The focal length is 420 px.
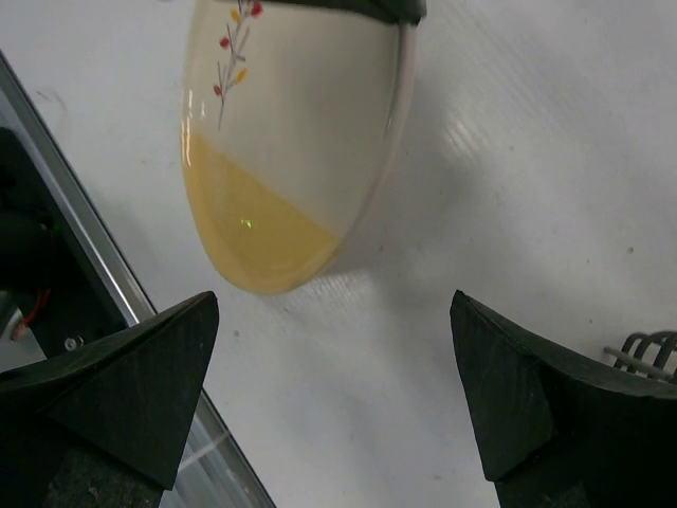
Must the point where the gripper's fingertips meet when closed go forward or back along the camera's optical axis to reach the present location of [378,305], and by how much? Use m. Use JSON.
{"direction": "forward", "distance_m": 0.118}

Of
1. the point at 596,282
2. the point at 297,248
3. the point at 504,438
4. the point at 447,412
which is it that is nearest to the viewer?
the point at 504,438

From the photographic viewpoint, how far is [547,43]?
0.791ft

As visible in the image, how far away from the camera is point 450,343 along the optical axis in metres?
0.257

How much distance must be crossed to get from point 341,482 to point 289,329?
107 millimetres

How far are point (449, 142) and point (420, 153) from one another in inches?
0.73

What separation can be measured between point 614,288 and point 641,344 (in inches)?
1.34

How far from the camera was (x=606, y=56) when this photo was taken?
0.767ft

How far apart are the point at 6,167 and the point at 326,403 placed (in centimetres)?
31.1

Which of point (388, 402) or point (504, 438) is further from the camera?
point (388, 402)

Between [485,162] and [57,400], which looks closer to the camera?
[57,400]

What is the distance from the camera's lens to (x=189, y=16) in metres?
0.297

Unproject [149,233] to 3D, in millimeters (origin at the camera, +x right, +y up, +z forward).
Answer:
(-147, 14, 308)

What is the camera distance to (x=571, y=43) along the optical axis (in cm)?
23.8

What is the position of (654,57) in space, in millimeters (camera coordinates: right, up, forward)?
(171, 108, 228)

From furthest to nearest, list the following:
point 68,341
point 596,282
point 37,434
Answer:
1. point 68,341
2. point 596,282
3. point 37,434

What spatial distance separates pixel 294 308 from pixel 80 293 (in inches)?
6.66

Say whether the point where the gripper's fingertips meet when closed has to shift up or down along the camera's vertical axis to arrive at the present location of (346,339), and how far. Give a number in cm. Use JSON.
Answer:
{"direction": "down", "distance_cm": 3.9}

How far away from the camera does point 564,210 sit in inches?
9.45

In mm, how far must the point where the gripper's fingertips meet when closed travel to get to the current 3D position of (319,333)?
134

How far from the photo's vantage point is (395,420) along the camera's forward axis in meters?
0.266

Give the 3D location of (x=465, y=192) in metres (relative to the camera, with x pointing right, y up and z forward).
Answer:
(0.072, 0.036, 0.252)

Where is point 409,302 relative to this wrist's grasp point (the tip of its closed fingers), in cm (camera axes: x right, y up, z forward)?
(4.5, -1.3, 11.3)

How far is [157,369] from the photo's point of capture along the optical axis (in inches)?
4.05

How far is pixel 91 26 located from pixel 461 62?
28.2 centimetres

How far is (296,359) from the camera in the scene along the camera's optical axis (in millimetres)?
282
